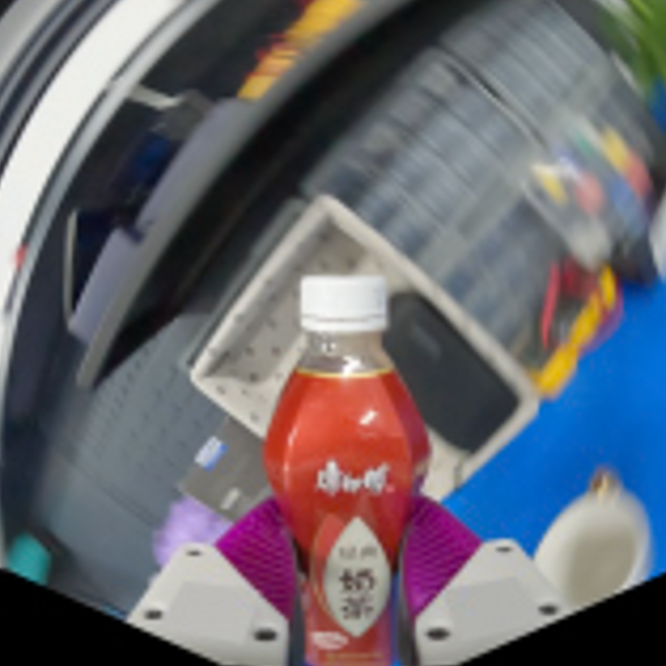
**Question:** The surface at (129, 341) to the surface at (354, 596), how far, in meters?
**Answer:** About 0.421 m apart.

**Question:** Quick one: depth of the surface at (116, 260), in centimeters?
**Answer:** Estimated at 35.9 cm.

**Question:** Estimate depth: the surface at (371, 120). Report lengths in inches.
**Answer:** Looks like 15.7 in.

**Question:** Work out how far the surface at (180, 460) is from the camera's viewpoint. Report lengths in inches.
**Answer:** Somewhere near 28.6 in.

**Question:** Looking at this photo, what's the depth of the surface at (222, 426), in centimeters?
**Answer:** It's 45.8 cm away.

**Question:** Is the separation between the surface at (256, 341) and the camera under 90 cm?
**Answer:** yep

